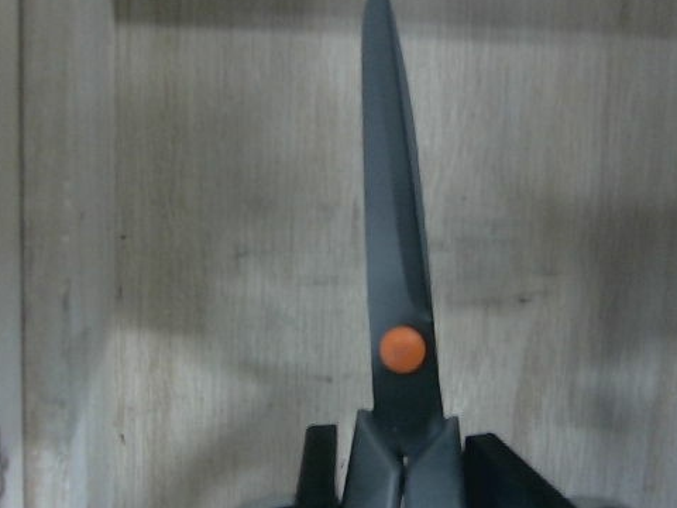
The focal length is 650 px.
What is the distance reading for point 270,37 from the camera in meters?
0.176

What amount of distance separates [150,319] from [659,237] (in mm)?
150

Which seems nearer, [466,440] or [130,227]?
[466,440]

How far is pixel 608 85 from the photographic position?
18.5cm

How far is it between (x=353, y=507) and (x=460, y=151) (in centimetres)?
9.9

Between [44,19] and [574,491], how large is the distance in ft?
0.629

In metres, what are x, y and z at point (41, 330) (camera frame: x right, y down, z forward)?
(-0.064, 0.017, 0.144)

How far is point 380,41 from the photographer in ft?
0.466

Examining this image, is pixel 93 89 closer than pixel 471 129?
Yes

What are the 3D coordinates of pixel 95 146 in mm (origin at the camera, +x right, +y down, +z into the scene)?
(-59, -26, 159)

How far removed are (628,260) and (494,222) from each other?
4.3 cm

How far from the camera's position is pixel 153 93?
0.176 meters

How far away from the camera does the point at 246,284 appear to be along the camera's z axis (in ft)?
0.606

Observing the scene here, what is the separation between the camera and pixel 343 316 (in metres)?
0.188

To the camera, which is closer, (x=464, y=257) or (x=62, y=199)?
(x=62, y=199)

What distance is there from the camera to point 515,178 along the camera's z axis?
18.6cm

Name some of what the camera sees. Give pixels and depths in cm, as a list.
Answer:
- scissors [394,243]: 14.3 cm

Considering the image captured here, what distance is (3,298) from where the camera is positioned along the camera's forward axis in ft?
0.439
